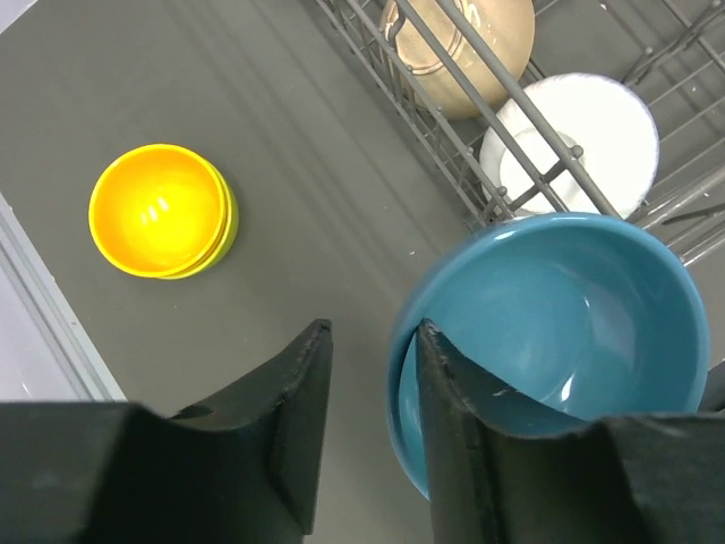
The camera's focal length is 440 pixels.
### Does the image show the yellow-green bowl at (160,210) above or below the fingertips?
above

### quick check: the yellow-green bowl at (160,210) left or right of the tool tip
left

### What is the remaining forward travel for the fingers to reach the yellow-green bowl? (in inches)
8.2

